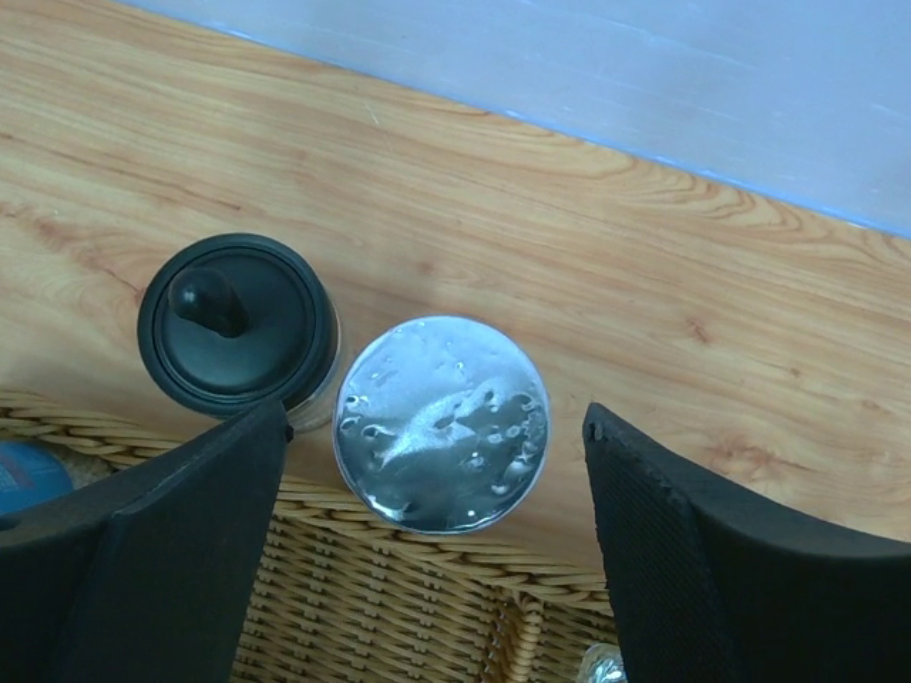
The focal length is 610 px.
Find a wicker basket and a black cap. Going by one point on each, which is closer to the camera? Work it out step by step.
Wicker basket: at (385, 604), depth: about 28.2 cm
Black cap: at (238, 320), depth: about 18.5 cm
Depths: 18.5 < 28.2
Closer to the camera: black cap
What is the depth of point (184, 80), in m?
0.329
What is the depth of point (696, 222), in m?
0.338
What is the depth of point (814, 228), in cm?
34.4
